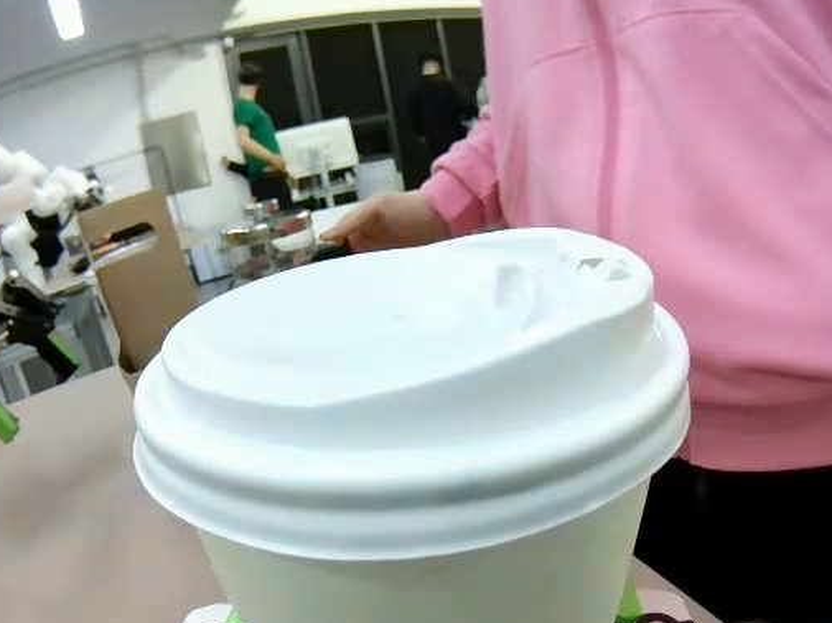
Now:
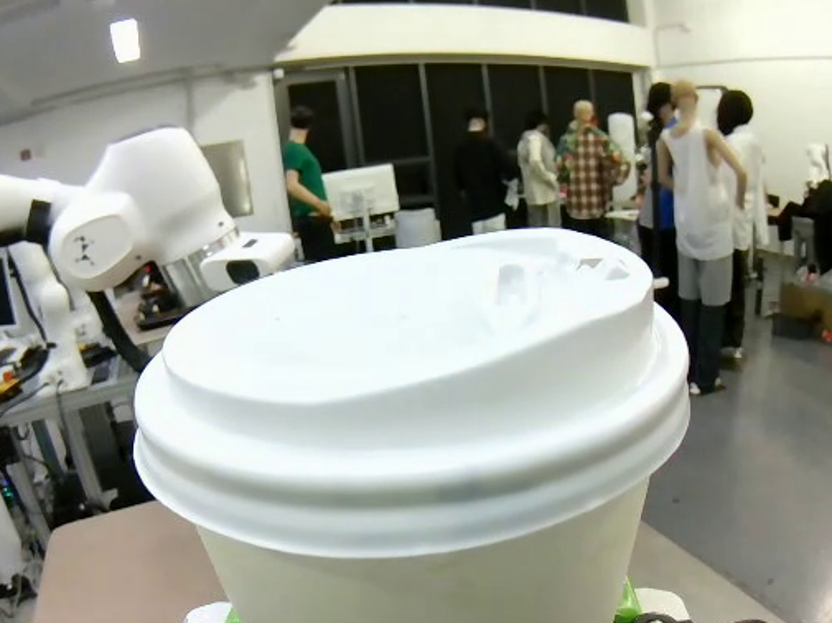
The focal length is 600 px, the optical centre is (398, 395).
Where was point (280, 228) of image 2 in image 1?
[240, 197]
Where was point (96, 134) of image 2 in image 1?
[48, 118]
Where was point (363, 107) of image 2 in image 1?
[317, 69]
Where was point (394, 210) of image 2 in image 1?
[353, 164]
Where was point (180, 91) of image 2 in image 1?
[129, 67]
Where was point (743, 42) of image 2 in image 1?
out of view
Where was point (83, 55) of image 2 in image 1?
[25, 33]
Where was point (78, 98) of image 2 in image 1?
[27, 83]
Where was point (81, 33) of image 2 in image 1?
[21, 9]
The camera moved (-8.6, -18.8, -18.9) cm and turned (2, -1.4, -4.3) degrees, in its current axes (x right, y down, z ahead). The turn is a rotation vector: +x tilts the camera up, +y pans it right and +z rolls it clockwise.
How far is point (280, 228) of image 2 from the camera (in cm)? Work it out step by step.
Match in image 1: (240, 197)
Lens distortion: too large to triangulate
Depth by eye ≈ 617.1 cm
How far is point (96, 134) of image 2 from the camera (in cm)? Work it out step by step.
Match in image 1: (48, 118)
Lens distortion: too large to triangulate
Depth by eye ≈ 510.8 cm
